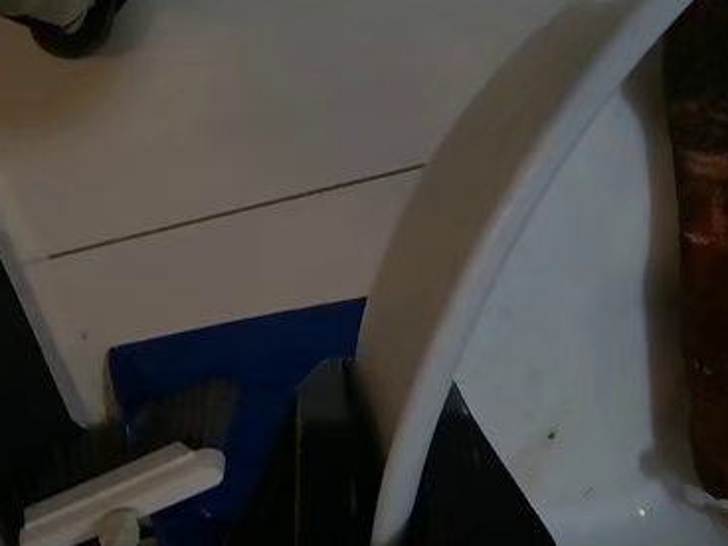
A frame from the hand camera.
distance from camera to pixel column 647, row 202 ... 5.0 inches
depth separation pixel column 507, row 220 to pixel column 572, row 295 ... 2.6 inches
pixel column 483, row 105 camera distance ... 3.4 inches
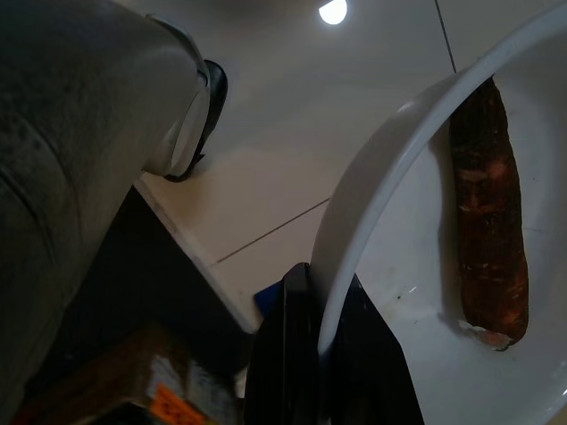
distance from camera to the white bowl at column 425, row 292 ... 5.5 inches
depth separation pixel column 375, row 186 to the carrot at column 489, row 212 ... 2.1 inches
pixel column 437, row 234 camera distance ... 5.2 inches
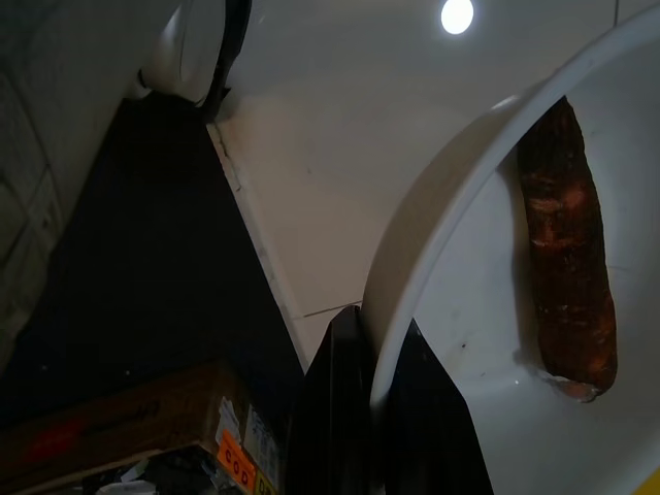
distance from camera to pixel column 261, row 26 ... 10.3 inches
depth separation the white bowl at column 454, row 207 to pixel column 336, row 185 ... 10.0 inches
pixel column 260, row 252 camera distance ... 13.3 inches
